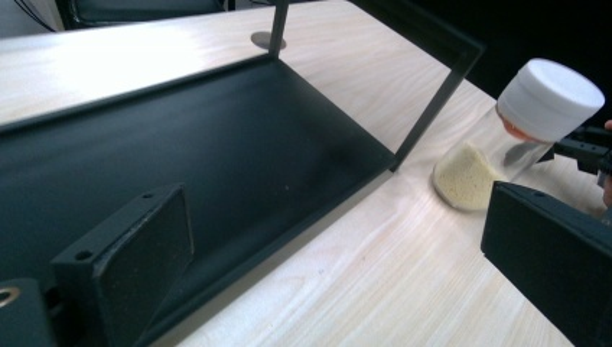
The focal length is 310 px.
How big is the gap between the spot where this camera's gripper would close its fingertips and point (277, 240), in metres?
0.116

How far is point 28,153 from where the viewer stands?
0.219 m

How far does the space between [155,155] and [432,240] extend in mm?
231

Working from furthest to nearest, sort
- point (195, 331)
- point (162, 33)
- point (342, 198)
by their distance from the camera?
point (162, 33), point (342, 198), point (195, 331)

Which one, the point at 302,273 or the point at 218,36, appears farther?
the point at 218,36

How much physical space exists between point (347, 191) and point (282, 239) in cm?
7.1

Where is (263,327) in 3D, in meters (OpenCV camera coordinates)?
(-0.026, 0.093, 0.190)

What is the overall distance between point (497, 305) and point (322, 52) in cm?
33.9

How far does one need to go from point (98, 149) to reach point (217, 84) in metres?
0.127

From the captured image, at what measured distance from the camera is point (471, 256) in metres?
0.256

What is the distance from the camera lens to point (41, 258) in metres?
0.179

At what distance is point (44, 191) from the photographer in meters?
0.204

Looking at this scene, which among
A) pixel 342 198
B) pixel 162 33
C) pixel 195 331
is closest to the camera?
pixel 195 331

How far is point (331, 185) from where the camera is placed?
0.258 metres

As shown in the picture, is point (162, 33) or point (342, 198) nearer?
point (342, 198)

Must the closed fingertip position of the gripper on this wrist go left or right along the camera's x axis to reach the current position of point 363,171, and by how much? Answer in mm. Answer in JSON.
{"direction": "right", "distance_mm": 41}

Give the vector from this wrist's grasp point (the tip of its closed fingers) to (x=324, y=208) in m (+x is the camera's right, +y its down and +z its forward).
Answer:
(0.004, 0.020, 0.128)

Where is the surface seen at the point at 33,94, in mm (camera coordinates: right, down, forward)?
(-220, -64, 251)

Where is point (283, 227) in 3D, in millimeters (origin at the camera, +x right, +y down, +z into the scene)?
(-16, 39, 225)

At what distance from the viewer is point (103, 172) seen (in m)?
0.221

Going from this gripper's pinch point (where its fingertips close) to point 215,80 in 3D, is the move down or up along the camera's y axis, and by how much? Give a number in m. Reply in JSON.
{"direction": "up", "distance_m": 0.103}

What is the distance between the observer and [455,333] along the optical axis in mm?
215

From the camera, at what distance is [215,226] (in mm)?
213

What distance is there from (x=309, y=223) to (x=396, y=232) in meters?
0.074

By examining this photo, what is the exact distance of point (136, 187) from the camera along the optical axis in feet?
0.723

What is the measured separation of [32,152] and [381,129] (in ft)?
0.979

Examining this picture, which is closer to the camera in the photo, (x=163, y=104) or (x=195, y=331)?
(x=195, y=331)
